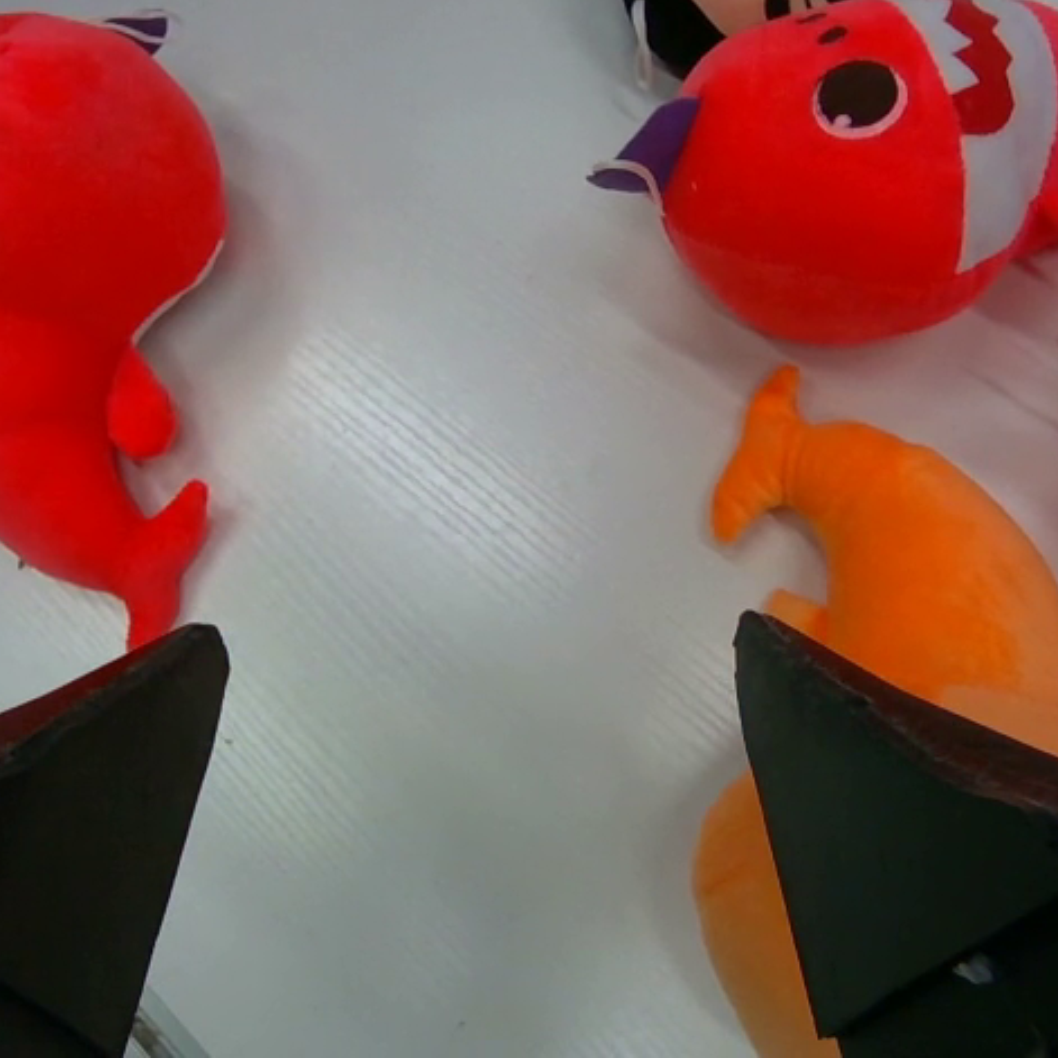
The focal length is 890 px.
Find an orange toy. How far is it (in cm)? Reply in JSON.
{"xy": [944, 603], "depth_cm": 24.3}
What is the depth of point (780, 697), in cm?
12.4
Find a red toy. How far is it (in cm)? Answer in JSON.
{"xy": [46, 180], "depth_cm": 27.9}
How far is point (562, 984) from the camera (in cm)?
28.9
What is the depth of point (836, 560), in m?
0.278
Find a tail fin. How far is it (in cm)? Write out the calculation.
Position in the image: (171, 540)
Edges: (130, 553), (185, 572)
Apparent size = √((185 − 130)² + (572 − 553)²) = 58 px
Real size ≈ 2.0 cm
Depth = focal length × real size ÷ apparent size = 890 × 2.0 ÷ 58 = 30.7 cm
